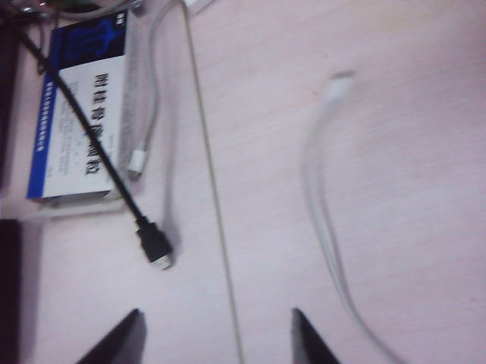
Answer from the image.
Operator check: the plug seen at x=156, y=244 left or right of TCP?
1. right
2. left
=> 2.
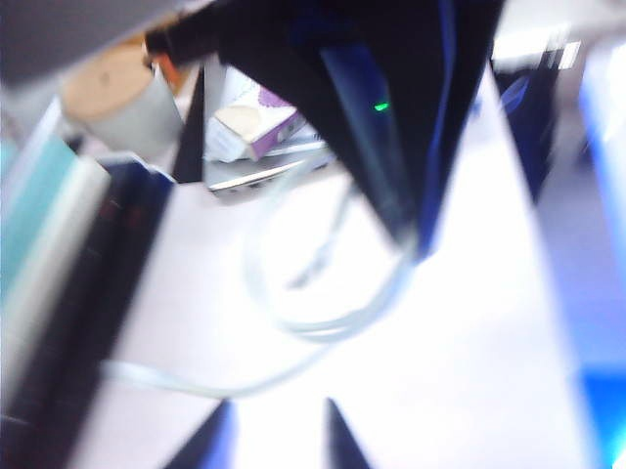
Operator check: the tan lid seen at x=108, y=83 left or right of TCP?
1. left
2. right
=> 1.
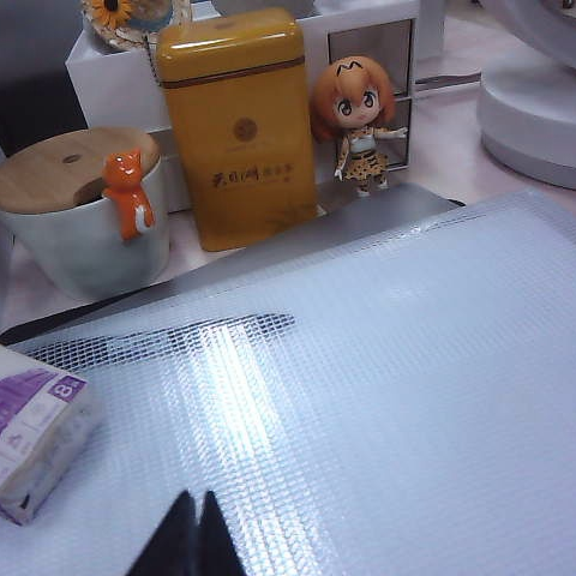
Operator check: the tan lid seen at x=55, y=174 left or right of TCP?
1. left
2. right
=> 1.
